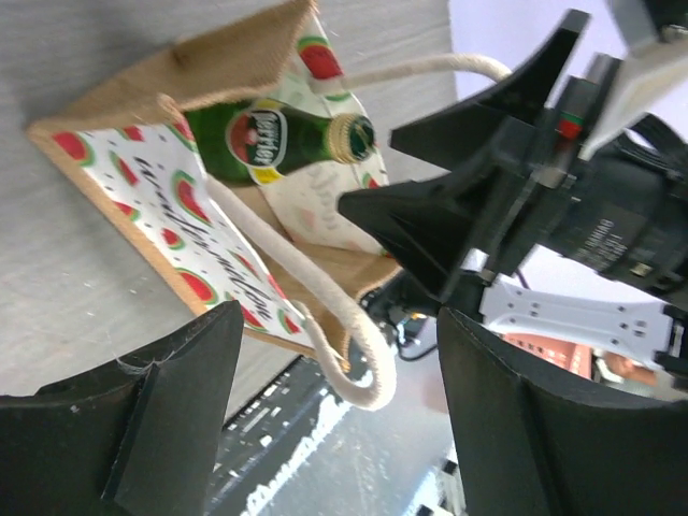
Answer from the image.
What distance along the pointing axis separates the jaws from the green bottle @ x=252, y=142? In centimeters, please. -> Ignoring sideways offset, the green bottle @ x=252, y=142 is ahead of the fingertips along the gripper's pointing direction by 14.1 cm.
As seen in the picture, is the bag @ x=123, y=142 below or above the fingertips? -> In the picture, the bag @ x=123, y=142 is above the fingertips.
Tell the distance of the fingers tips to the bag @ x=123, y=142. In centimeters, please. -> The bag @ x=123, y=142 is located 17.3 cm from the end effector's fingertips.
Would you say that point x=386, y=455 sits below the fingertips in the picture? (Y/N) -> Y.
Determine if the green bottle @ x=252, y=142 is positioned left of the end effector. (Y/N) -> Y
